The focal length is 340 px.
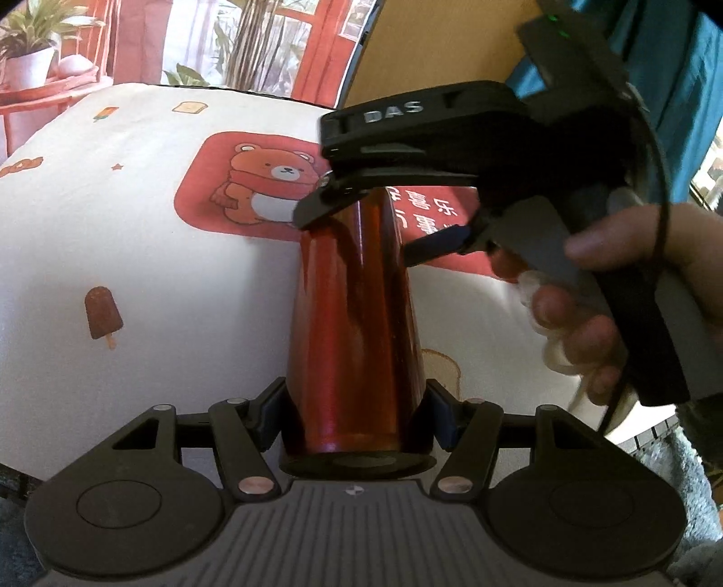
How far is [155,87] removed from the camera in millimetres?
360

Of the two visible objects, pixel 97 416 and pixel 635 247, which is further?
pixel 97 416

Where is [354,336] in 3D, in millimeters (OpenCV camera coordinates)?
(-2, 11, 125)

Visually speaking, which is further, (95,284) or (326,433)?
(95,284)

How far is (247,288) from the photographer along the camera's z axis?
20.1 centimetres

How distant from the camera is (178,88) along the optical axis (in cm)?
37.6

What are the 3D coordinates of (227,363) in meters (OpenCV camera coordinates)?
(-0.070, 0.030, 0.167)

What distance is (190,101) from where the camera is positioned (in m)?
0.350

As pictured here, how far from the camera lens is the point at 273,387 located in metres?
0.122

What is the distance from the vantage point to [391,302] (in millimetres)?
141

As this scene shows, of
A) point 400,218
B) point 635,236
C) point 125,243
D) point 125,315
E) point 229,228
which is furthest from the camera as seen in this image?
point 400,218

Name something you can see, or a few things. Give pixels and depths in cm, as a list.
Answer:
- cup (357, 325): 12.8 cm
- white cloth (136, 253): 18.5 cm

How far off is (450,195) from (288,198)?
20.9 cm

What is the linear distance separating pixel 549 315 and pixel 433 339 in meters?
0.108

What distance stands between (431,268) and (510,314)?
8.3 centimetres

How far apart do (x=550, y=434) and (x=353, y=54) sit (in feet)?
2.445

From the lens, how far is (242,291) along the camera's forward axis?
0.651 ft

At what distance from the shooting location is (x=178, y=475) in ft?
0.189
